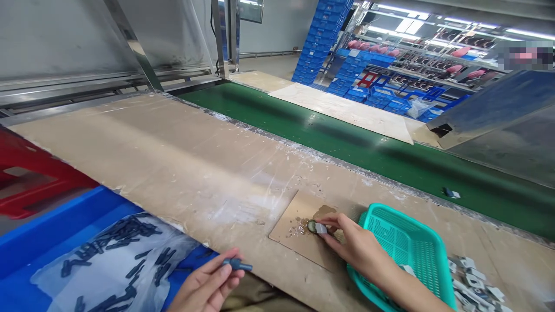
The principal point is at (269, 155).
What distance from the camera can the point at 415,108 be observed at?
2935mm

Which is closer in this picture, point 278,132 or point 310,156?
point 310,156

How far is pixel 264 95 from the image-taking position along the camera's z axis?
2.514 ft

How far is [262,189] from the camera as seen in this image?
354mm

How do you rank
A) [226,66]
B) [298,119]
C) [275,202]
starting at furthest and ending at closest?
[226,66], [298,119], [275,202]

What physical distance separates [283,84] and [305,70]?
2220 millimetres

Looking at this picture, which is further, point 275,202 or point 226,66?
point 226,66

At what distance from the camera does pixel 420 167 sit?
553mm

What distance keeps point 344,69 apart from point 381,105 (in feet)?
4.223

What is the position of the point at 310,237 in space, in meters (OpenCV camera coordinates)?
(0.086, 0.229, 0.290)

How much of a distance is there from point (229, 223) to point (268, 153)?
0.268 meters

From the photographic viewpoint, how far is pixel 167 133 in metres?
0.427

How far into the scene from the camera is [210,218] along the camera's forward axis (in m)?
0.287

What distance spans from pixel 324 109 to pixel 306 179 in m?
0.604

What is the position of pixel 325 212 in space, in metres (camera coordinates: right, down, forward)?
(0.135, 0.184, 0.336)

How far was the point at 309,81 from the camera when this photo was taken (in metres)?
2.723

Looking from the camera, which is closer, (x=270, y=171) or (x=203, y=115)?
(x=270, y=171)

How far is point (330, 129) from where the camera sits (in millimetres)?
628

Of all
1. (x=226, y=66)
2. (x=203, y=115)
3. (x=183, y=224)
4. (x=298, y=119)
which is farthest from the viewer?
(x=226, y=66)

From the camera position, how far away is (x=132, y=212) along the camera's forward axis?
442 mm

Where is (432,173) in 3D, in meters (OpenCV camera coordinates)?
(0.637, 0.090, 0.537)

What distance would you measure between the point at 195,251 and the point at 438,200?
2.562ft

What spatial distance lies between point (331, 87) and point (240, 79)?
2528 millimetres
